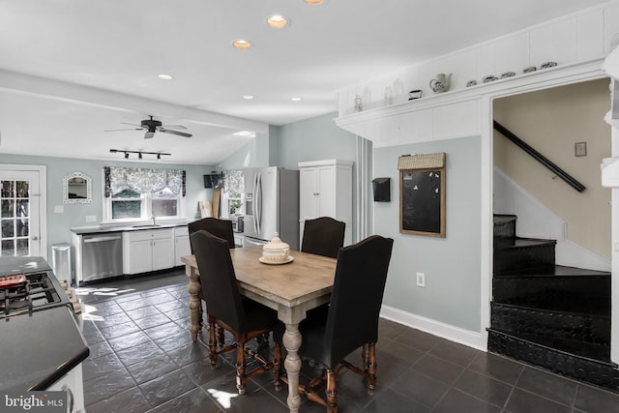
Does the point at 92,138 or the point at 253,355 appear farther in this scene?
the point at 92,138

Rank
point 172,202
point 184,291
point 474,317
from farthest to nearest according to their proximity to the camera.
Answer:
point 172,202, point 184,291, point 474,317

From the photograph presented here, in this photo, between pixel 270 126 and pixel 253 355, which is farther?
pixel 270 126

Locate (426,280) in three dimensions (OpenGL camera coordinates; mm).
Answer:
(1131, -723, -3088)

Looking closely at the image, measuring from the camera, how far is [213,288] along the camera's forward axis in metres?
2.17

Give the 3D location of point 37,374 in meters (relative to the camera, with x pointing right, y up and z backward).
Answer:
(-0.74, -0.46, -0.86)

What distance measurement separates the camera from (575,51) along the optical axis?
2.25 metres

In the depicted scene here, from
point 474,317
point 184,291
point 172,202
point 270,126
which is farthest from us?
point 172,202

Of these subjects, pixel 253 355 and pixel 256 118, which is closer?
pixel 253 355

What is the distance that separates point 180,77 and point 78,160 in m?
3.22

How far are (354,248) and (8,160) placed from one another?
560 centimetres

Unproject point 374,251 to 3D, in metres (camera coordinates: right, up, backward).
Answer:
(0.37, -0.26, -1.81)

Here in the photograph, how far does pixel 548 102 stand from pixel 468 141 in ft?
3.66

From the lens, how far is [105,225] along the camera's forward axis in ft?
18.1

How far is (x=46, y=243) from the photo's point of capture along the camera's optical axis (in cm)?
497

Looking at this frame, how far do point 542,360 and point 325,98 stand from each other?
338 cm

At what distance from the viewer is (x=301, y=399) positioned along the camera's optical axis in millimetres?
2076

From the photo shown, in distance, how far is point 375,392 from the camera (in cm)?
215

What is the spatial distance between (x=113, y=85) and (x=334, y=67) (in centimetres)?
239

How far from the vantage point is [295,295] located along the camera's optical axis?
5.92ft

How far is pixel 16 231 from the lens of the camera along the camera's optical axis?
480 centimetres

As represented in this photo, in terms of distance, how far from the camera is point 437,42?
103 inches

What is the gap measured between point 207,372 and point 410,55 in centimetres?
315
